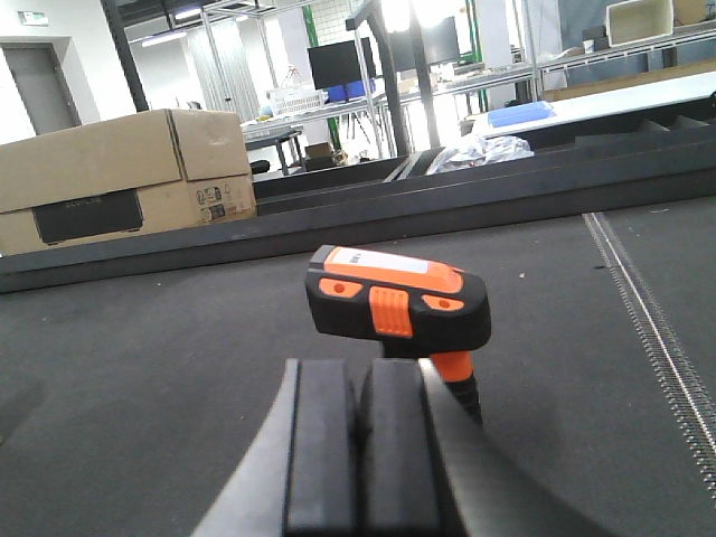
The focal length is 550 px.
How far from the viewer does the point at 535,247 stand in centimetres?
76.7

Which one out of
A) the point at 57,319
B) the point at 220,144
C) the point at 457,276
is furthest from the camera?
the point at 220,144

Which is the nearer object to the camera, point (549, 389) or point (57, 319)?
point (549, 389)

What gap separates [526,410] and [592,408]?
0.05m

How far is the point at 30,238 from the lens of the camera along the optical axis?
1130 mm

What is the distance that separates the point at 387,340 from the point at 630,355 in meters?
0.28

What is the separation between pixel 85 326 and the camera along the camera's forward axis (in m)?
0.89

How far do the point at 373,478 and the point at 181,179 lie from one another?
3.343 feet

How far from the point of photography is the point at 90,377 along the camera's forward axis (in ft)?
2.30

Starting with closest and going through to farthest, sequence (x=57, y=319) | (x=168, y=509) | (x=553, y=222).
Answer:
1. (x=168, y=509)
2. (x=553, y=222)
3. (x=57, y=319)

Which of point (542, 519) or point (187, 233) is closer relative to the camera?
point (542, 519)

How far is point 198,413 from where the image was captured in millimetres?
559

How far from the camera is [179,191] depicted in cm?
103.9

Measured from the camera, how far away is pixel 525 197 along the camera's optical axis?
0.87 m

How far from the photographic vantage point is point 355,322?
305 mm

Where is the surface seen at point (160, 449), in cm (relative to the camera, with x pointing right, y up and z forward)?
(-18.1, -18.1, 51.4)

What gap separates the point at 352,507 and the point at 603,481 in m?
0.34

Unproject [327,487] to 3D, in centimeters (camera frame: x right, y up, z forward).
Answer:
(-0.4, -3.4, 8.2)

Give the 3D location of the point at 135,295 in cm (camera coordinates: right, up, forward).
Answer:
(-38.9, -7.7, 97.8)

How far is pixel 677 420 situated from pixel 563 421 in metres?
0.08

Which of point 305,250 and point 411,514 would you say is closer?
point 411,514

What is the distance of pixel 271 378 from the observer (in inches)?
23.24

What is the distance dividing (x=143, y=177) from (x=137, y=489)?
0.69 metres
